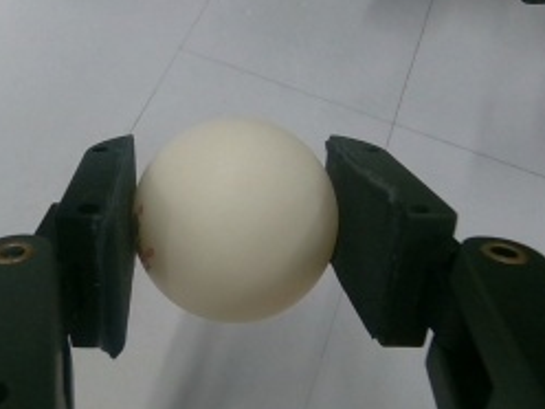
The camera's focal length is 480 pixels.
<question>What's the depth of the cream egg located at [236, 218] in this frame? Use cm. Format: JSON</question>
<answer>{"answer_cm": 7.3}</answer>
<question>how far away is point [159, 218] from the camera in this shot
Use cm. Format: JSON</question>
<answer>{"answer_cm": 7.6}</answer>
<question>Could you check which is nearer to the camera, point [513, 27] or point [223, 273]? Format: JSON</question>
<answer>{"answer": "point [223, 273]"}</answer>
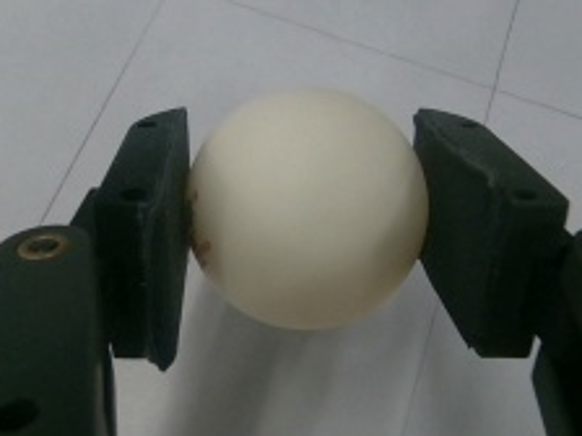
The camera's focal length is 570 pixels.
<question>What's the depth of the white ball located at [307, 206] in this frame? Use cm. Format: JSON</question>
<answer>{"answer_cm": 7.3}</answer>
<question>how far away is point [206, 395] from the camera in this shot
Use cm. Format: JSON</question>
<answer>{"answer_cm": 11.8}</answer>
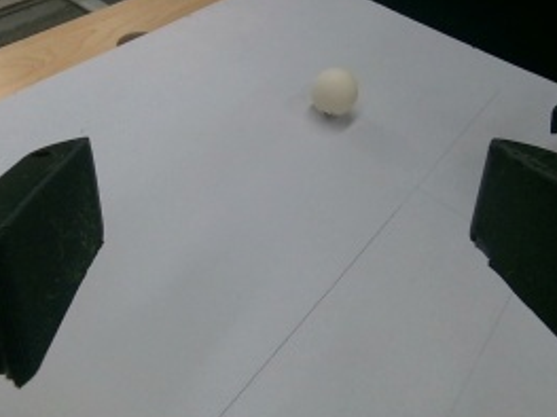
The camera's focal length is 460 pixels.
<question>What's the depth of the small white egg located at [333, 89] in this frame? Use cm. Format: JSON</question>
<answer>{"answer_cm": 37.8}</answer>
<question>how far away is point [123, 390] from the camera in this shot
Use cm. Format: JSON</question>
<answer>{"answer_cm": 23.0}</answer>
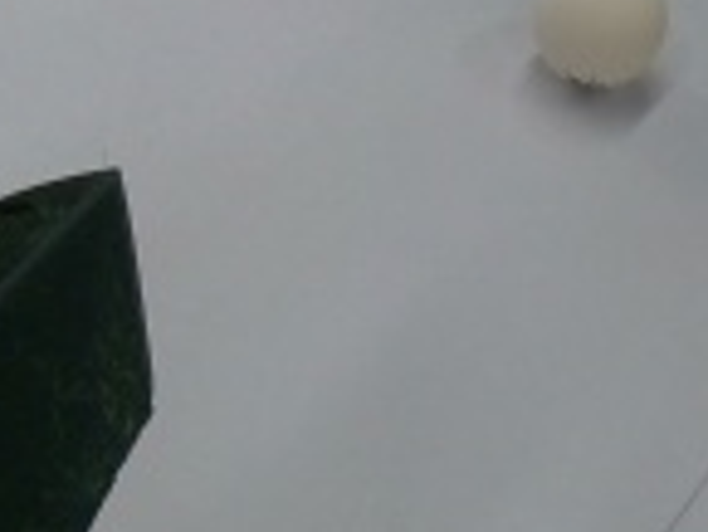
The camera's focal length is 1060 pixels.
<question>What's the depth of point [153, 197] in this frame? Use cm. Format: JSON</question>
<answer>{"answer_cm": 28.7}</answer>
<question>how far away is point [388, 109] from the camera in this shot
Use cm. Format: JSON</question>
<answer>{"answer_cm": 31.3}</answer>
